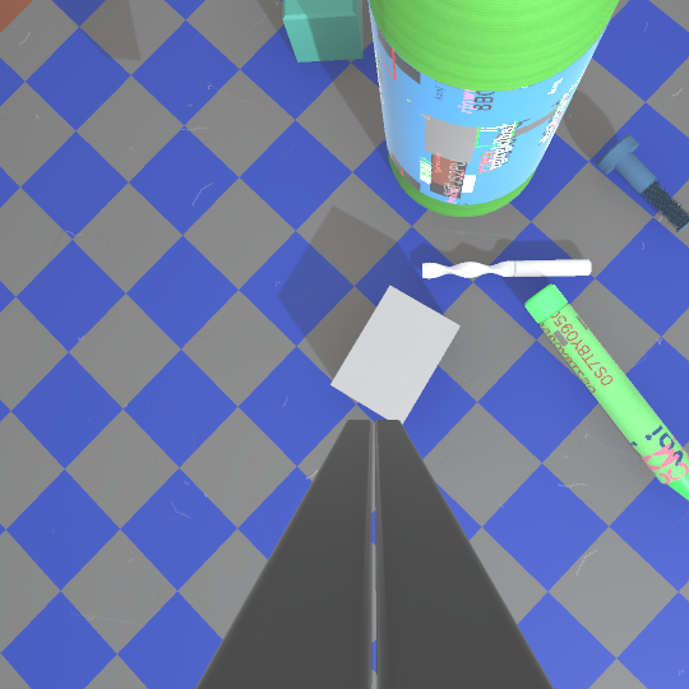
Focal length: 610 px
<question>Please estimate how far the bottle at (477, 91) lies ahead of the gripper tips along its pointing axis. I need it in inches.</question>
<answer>Along the tool axis, the bottle at (477, 91) sits beyond the tool tip by 0.7 in.</answer>
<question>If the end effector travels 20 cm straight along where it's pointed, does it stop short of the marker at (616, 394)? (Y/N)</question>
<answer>N</answer>
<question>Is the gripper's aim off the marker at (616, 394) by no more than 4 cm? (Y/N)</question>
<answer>N</answer>
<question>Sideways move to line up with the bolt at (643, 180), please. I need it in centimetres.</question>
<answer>With respect to the gripper tips, the lateral displacement of the bolt at (643, 180) is 9.9 cm right.</answer>
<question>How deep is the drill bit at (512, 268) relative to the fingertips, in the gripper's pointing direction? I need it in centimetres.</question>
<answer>The fingertips would draw level with the drill bit at (512, 268) after a forward move of 9.5 cm.</answer>
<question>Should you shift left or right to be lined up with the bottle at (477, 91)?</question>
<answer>Relative to my fingers, the bottle at (477, 91) is on my right.</answer>
